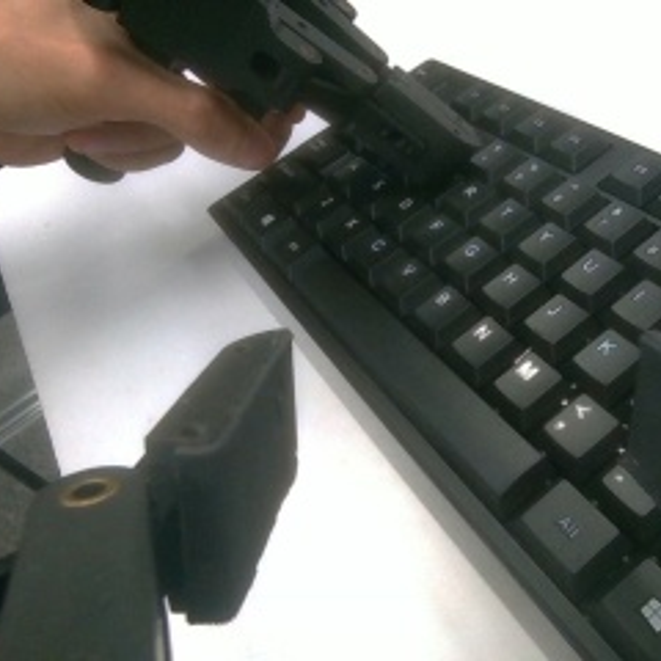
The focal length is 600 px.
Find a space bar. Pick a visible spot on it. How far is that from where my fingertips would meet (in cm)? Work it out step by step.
Where the fingertips would meet: pixel (456, 365), depth ≈ 11.2 cm
Space bar: pixel (502, 466), depth ≈ 14.5 cm
Forward = object depth − fingertip depth = 14.5 − 11.2 = 3.3 cm
Right of the fingertips ≈ 1.4 cm
Down from the fingertips ≈ 2.6 cm
Straight-line distance = √(forward² + right² + down²) = √(3.3² + 1.4² + 2.6²) = 4.4 cm
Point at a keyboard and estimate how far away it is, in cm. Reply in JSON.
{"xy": [477, 290], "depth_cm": 18.5}
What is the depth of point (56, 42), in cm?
18.5
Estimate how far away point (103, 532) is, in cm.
6.0
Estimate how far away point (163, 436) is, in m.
0.069
